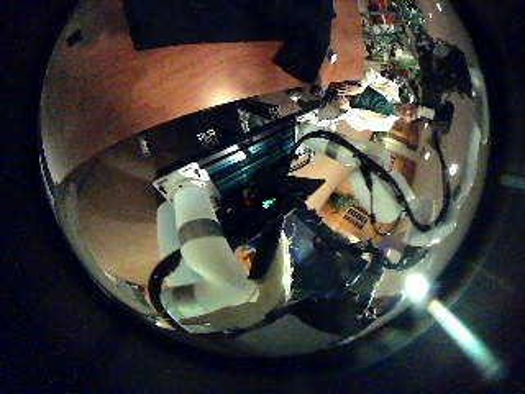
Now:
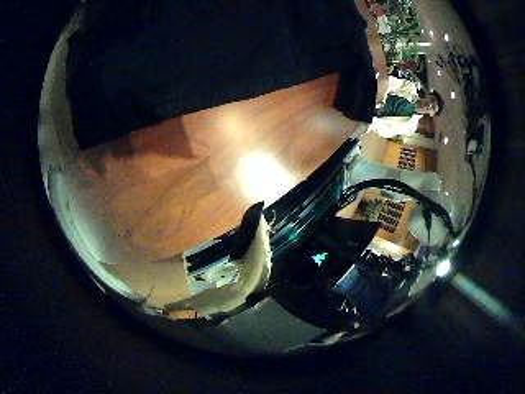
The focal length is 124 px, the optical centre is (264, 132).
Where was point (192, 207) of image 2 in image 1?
[176, 87]
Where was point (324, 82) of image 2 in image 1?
[264, 45]
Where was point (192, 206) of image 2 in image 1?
[177, 86]
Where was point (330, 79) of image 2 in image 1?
[271, 44]
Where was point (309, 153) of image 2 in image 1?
[247, 81]
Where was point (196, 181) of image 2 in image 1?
[182, 73]
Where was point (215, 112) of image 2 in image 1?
[199, 46]
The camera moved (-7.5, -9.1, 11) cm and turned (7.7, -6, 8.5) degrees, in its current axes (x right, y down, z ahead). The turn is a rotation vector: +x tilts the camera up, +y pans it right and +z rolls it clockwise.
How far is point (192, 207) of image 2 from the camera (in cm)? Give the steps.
Match in image 1: (176, 87)
Lens distortion: too large to triangulate
Depth by eye ~ 8.2 cm
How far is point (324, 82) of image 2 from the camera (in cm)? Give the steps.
Match in image 1: (264, 45)
Lens distortion: too large to triangulate
Depth by eye ~ 14.2 cm
